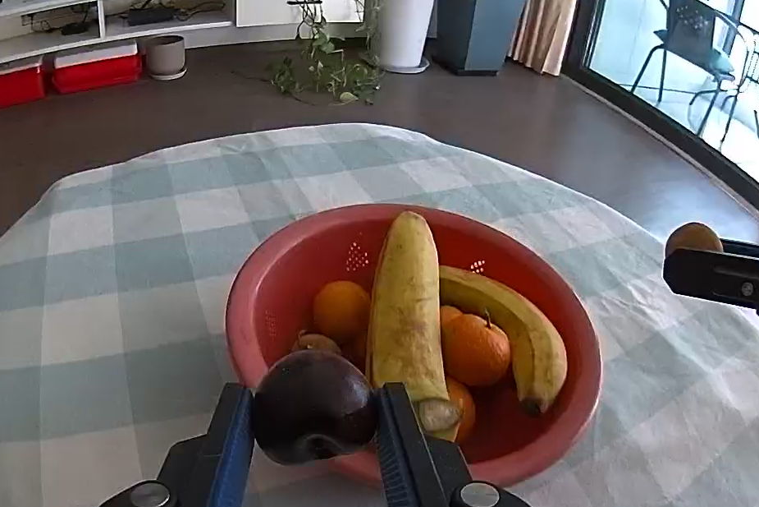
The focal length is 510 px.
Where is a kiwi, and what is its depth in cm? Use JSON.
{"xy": [695, 238], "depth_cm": 16.6}
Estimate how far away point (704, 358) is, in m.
0.302
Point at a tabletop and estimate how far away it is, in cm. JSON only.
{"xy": [43, 320], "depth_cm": 29.7}
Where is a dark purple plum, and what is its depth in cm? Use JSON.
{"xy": [317, 415], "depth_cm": 10.7}
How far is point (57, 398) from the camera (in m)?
0.254
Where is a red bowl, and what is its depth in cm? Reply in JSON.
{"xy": [576, 312], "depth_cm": 25.9}
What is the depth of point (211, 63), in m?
2.007
